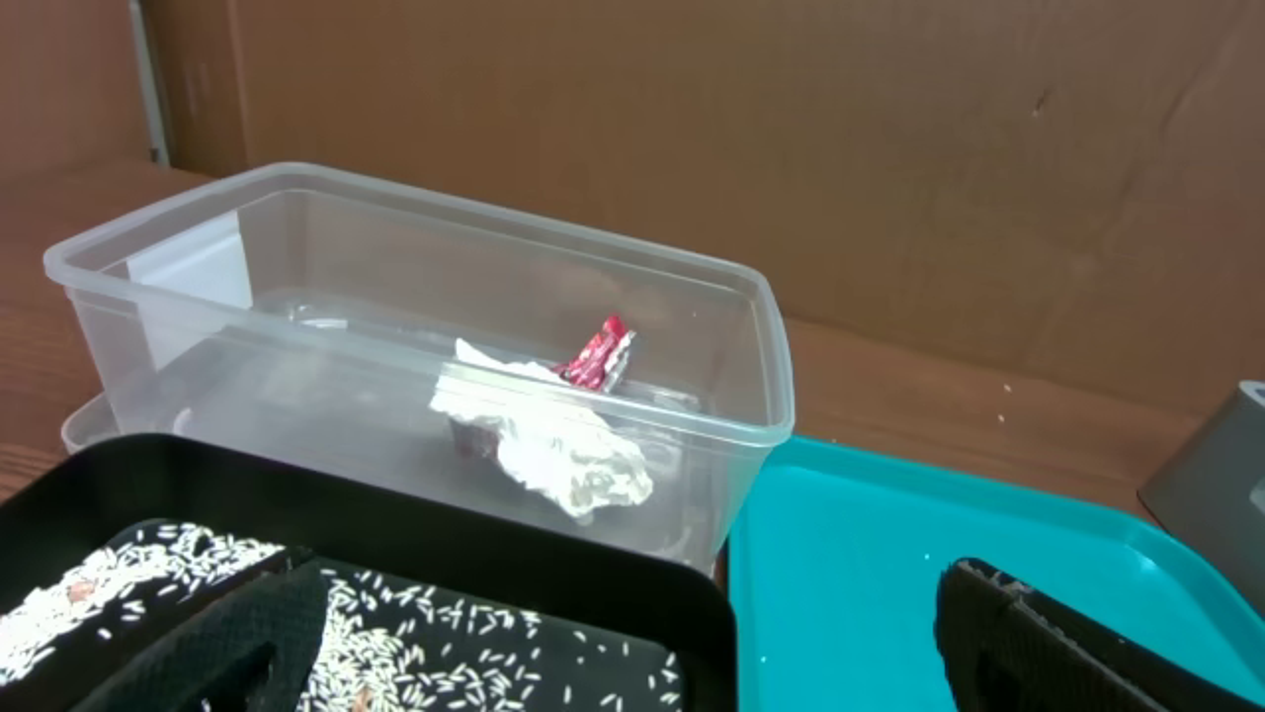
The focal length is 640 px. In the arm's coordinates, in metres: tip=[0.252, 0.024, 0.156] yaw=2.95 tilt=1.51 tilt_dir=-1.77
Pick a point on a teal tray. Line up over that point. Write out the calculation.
Teal tray: pixel (858, 521)
Where the gripper would land: below the image
Offset right in the image ≈ 0.171 m
Offset up in the image ≈ 0.217 m
Image right, in the arm's axes = (cos(yaw), sin(yaw)) = (cos(2.95), sin(2.95)) = (-0.982, 0.190)
Image up, in the arm's axes = (-sin(yaw), cos(yaw)) = (-0.190, -0.982)
Move = offset right × image right + offset up × image up = 0.171 × (-0.982, 0.190) + 0.217 × (-0.190, -0.982) = (-0.209, -0.181) m
Target = tip + move = (0.252, 0.024) + (-0.209, -0.181) = (0.043, -0.157) m
Length of the move = √((-0.209)² + (-0.181)²) = 0.276 m
Lined up already (within 0.02 m)? 0.276 ≥ 0.02, so no
